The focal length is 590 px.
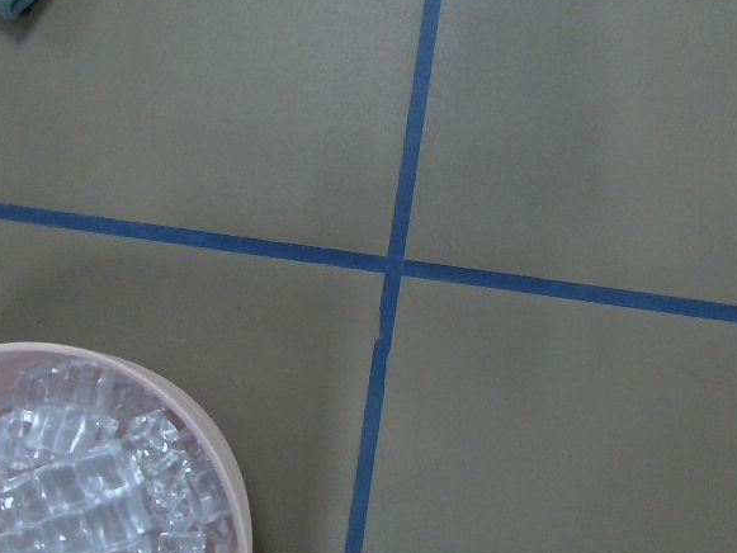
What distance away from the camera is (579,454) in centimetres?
34.5

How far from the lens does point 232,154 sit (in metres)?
0.360

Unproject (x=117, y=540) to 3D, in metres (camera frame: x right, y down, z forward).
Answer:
(-0.126, 0.133, 0.300)

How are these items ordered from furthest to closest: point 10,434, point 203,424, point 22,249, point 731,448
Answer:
point 22,249 > point 731,448 > point 10,434 > point 203,424

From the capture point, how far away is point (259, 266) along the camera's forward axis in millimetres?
357

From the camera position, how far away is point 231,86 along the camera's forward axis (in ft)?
1.183

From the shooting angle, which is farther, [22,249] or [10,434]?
[22,249]

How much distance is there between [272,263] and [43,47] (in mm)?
198

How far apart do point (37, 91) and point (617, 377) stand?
0.395 metres

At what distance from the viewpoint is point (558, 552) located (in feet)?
1.131

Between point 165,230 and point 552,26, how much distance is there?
0.875 feet

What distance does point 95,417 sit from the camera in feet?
0.983

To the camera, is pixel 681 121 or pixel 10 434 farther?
pixel 681 121

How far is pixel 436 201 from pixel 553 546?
0.215m

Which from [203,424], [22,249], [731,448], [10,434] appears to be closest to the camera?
[203,424]

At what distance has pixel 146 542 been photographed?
300 mm

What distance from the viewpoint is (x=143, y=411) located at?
0.304m

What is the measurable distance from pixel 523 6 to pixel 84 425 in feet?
1.118

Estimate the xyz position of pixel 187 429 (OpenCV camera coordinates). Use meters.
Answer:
(-0.093, 0.078, 0.304)

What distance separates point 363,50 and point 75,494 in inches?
11.51

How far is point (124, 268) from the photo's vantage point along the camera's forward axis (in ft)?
1.186

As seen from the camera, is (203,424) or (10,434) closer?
(203,424)

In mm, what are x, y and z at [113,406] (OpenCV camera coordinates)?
(-130, 66, 304)
